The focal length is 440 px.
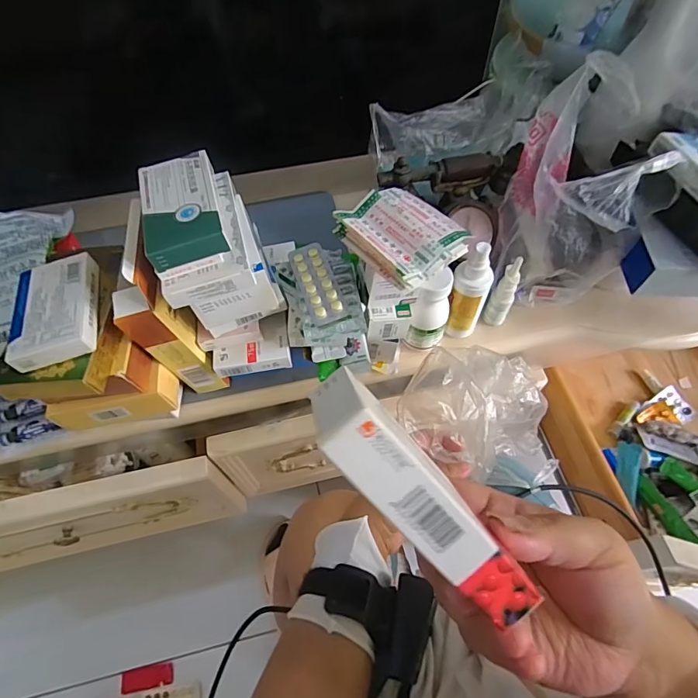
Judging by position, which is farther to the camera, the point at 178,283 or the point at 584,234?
the point at 584,234

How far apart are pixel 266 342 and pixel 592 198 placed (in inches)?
13.14

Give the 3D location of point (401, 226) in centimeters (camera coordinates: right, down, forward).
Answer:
(4.3, -10.0, 36.3)

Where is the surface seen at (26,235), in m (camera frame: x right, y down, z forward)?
(-0.384, -0.135, 0.529)

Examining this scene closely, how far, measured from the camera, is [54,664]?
0.867 metres

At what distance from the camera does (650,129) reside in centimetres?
47.6

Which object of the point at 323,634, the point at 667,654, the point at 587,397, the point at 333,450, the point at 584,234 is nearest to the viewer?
the point at 333,450

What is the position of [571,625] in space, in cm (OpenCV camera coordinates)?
(10.8, 13.4, 21.5)

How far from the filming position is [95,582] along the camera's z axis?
92.3 cm

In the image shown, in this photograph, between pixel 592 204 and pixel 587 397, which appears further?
pixel 587 397

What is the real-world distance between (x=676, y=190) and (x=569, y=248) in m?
0.104

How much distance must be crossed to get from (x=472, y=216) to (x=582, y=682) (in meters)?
0.407

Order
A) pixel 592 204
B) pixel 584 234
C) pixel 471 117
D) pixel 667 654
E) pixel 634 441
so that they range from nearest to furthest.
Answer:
pixel 667 654 < pixel 592 204 < pixel 584 234 < pixel 471 117 < pixel 634 441

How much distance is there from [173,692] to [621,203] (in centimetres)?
93.6

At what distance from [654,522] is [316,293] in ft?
1.781

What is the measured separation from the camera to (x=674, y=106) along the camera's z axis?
1.433ft

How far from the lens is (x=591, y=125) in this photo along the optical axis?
1.647 ft

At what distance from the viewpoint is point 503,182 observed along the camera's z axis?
18.82 inches

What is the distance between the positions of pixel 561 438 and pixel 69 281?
62.9 centimetres

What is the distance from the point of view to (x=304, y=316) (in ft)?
1.352

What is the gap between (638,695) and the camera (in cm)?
21.5

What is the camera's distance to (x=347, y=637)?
1.036 ft

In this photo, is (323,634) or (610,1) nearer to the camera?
(323,634)
